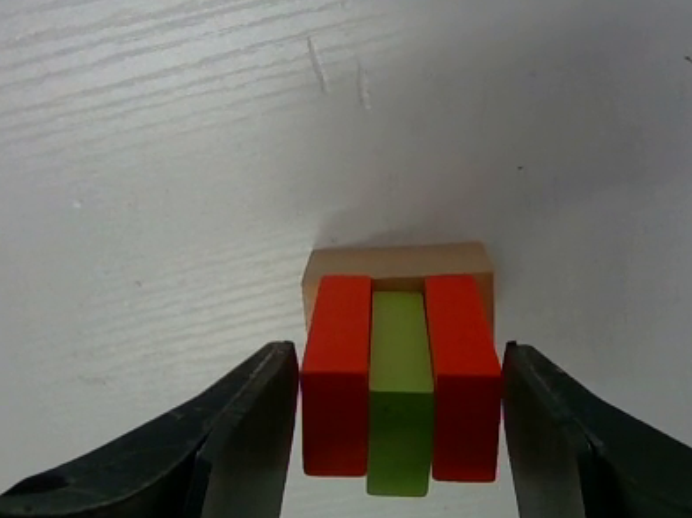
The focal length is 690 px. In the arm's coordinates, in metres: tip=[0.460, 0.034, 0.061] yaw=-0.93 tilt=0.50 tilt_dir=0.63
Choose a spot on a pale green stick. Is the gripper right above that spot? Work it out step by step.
Pale green stick: at (399, 415)
Where the gripper would land: (396, 359)
Offset right in the image ~ 0.000 m
Offset up in the image ~ -0.003 m
Image right, in the arm's axes = (cos(yaw), sin(yaw)) = (cos(-0.93), sin(-0.93)) = (0.598, -0.802)
Image up, in the arm's axes = (-sin(yaw), cos(yaw)) = (0.802, 0.598)
Move = offset right * image right + offset up * image up = 0.000 * (0.598, -0.802) + (-0.003) * (0.802, 0.598) = (-0.002, -0.002) m
Goal = tip + move = (0.460, 0.034) + (-0.002, -0.002) = (0.458, 0.032) m
Distance to move = sqrt((-0.002)**2 + (-0.002)**2) = 0.003 m
Lined up (within 0.02 m)? 0.003 < 0.02, so yes
